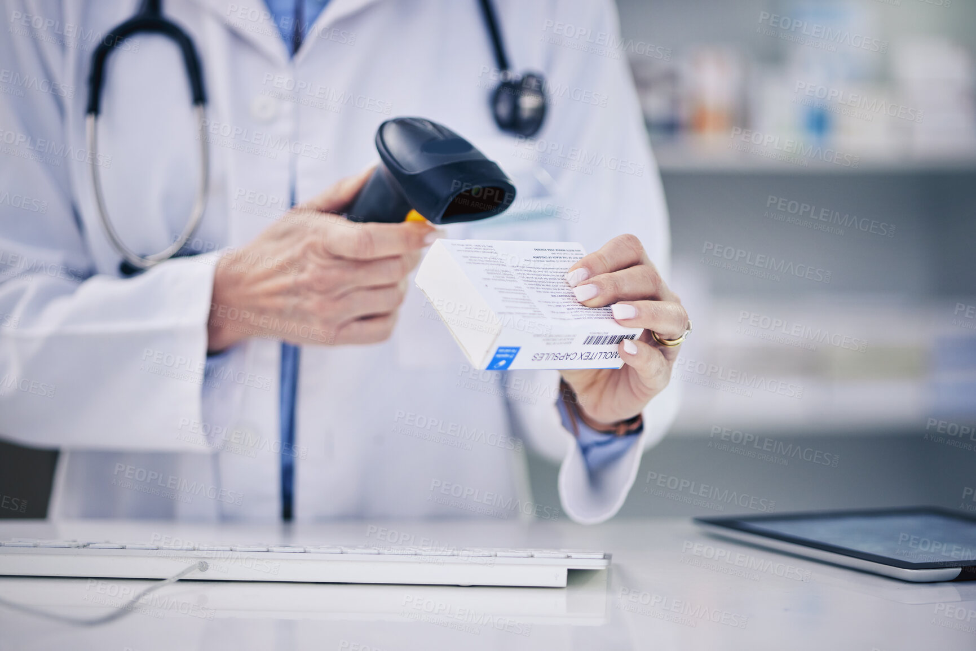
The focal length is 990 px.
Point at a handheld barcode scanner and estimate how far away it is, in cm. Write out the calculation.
Location: (429, 178)
Edges: (373, 174), (513, 185)
Size in pixels = √((513 - 373)² + (185 - 174)²) = 140 px
Actual size ≈ 9.0 cm
Distance from the camera = focal length × actual size / size in pixels = 990 × 9.0 / 140 = 63.6 cm
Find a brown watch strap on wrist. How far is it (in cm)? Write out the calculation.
Location: (587, 421)
Edges: (559, 398), (635, 430)
Size in pixels = √((635 - 559)² + (430 - 398)²) = 82 px
Actual size ≈ 6.4 cm
Distance from the camera = focal length × actual size / size in pixels = 990 × 6.4 / 82 = 77.3 cm
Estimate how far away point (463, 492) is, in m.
0.904
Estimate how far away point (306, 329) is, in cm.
77.3
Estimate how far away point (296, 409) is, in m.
0.848
